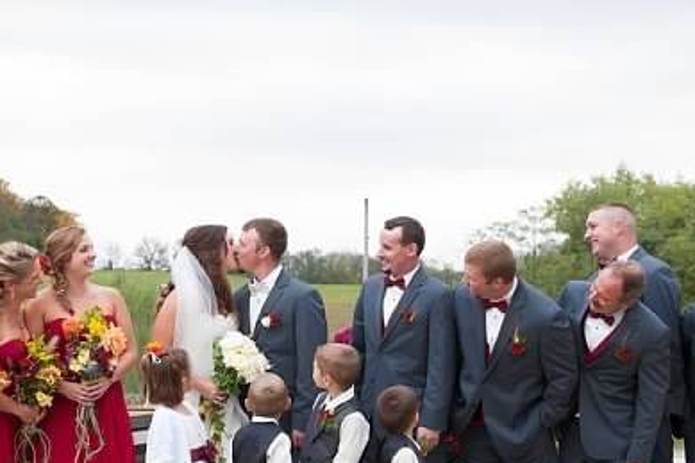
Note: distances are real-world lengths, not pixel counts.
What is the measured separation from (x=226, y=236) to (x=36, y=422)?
5.43 ft

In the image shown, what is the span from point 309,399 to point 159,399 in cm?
125

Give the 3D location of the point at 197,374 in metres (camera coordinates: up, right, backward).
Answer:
(-0.89, -0.94, -8.53)

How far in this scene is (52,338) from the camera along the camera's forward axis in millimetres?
8050

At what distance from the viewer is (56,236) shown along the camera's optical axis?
8.27 meters

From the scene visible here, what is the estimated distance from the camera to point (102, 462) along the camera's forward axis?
8206 mm

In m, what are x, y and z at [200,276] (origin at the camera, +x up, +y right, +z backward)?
(-0.28, -0.92, -8.60)

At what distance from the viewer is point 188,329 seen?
28.1ft

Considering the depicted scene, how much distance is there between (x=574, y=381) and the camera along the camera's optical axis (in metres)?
8.53

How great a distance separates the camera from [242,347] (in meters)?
8.07

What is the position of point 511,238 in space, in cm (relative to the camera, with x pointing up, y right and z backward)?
(-37, 802, -6811)

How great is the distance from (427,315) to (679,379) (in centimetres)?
160

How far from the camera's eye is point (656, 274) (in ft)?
28.4

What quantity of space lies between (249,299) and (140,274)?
2670 centimetres

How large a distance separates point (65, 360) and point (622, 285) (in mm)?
3323

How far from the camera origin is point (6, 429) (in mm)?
8100

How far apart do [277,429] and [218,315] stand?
4.16ft

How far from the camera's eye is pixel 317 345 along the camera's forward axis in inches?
347
